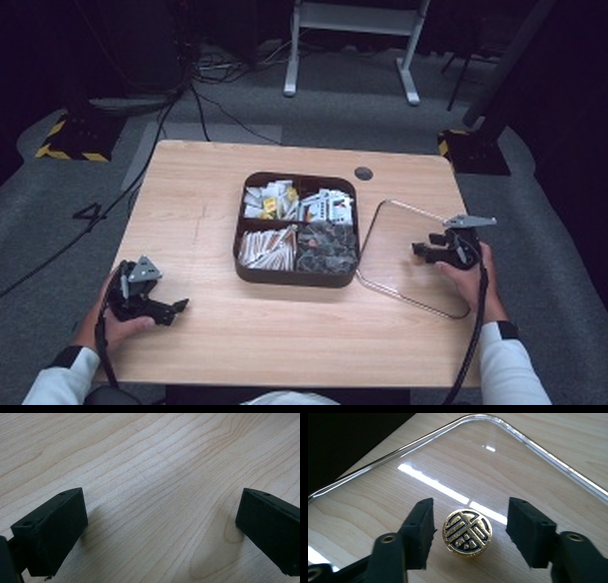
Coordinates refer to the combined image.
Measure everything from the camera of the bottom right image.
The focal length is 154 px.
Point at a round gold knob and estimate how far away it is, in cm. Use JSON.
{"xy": [467, 532], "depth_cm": 11.4}
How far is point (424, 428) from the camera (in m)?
0.20
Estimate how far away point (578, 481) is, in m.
0.15
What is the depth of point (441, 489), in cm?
15.2
